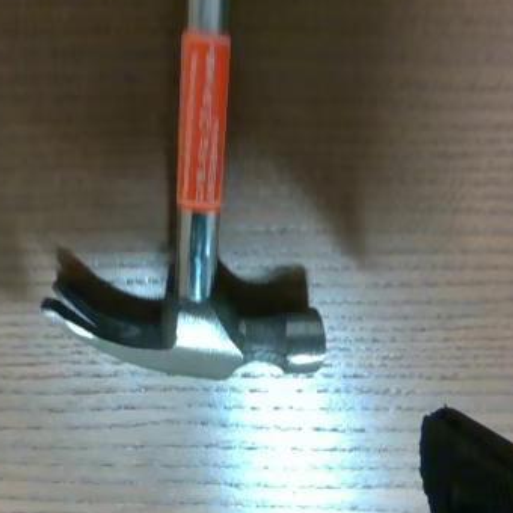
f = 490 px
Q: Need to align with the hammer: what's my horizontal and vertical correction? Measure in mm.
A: left: 0, up: 7
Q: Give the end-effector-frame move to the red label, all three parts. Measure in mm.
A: right: 2, up: 60, forward: 32
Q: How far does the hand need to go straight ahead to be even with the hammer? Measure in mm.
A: 23
